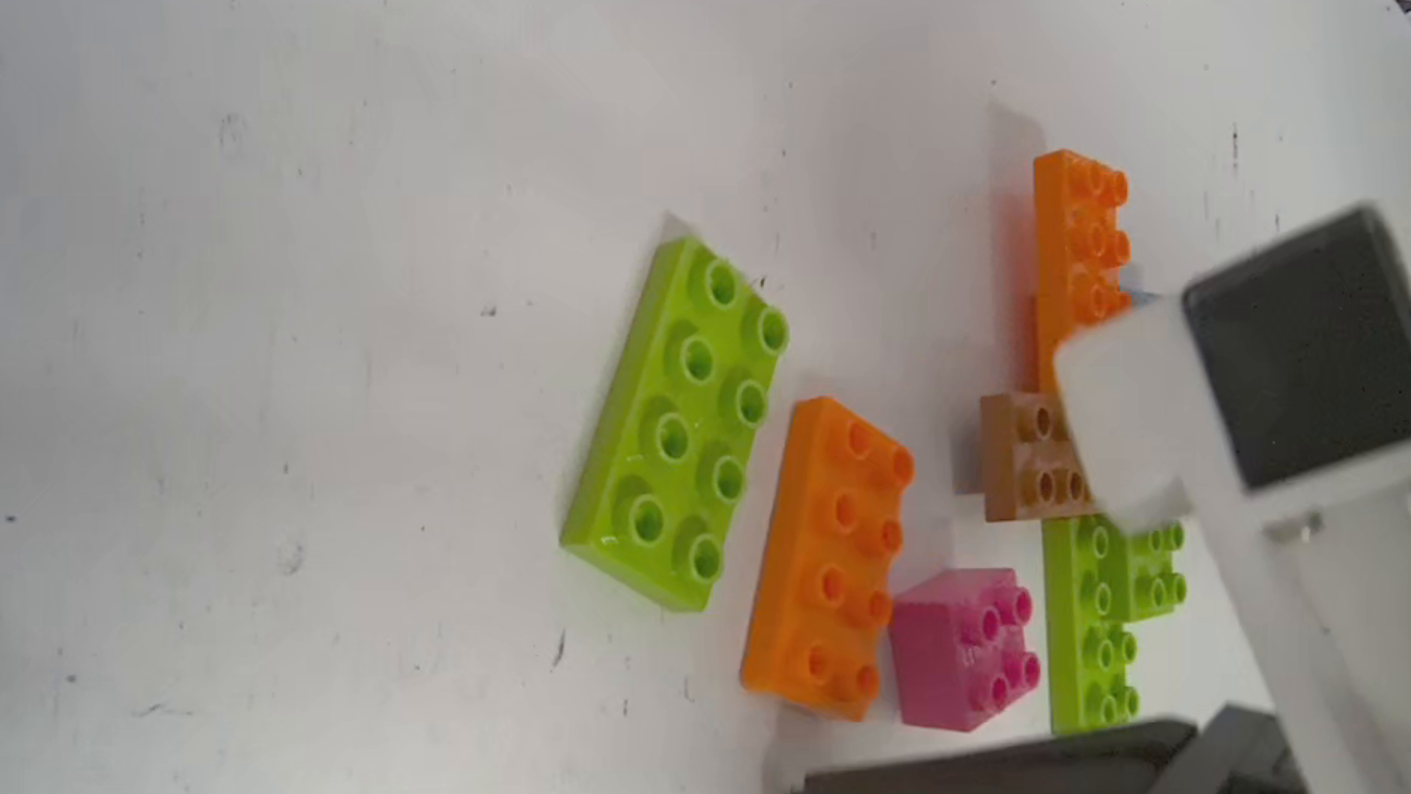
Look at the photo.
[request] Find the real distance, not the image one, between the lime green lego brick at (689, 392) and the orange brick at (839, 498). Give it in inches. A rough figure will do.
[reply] The Euclidean distance from the lime green lego brick at (689, 392) to the orange brick at (839, 498) measures 2 inches.
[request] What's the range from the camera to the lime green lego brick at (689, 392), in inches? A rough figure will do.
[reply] The distance from the camera to the lime green lego brick at (689, 392) is 8 inches.
